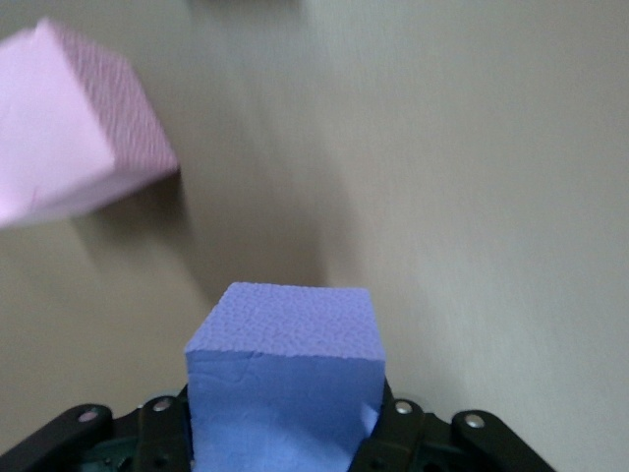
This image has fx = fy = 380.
If I'm looking through this camera, how far away is the surface at column 266, row 192? I need it in centimetres.
Answer:
21.0 centimetres.
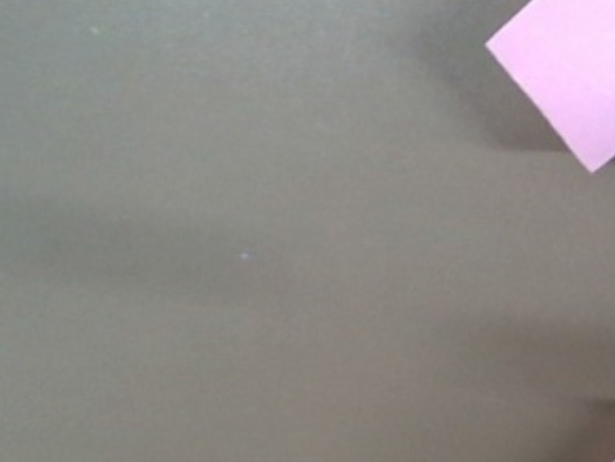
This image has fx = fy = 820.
If I'm looking through this camera, how far away is the surface at column 28, row 200? I need it in centimetres.
Answer:
40.8 centimetres.
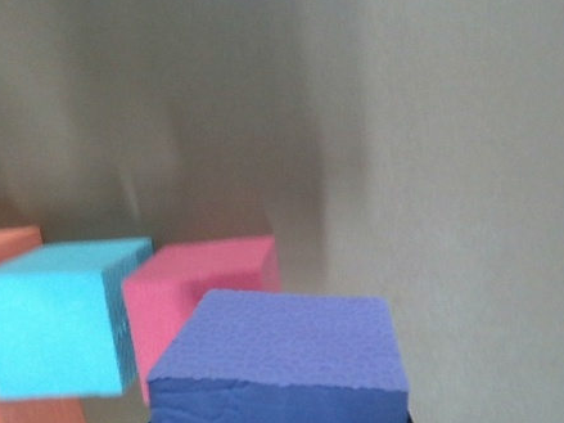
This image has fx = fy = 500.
If I'm looking through this camera, how far away is the surface at column 554, row 261? I need it in centimetres.
Answer:
25.0 centimetres.
